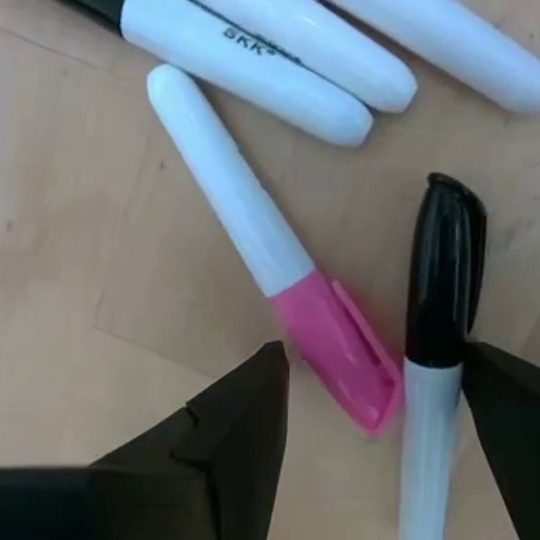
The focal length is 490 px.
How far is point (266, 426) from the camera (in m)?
0.08
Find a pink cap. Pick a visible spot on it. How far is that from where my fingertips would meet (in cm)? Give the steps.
Where the fingertips would meet: pixel (374, 360), depth ≈ 11.0 cm
Pink cap: pixel (338, 348), depth ≈ 10.1 cm
Forward = object depth − fingertip depth = 10.1 − 11.0 = -0.9 cm
Right of the fingertips ≈ -0.8 cm
Down from the fingertips ≈ -0.4 cm
Straight-line distance = √(forward² + right² + down²) = √((-0.9)² + (-0.8)² + (-0.4)²) = 1.3 cm
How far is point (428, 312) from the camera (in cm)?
9.7
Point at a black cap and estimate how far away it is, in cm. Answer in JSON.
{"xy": [441, 285], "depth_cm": 9.5}
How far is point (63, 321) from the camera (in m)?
0.11
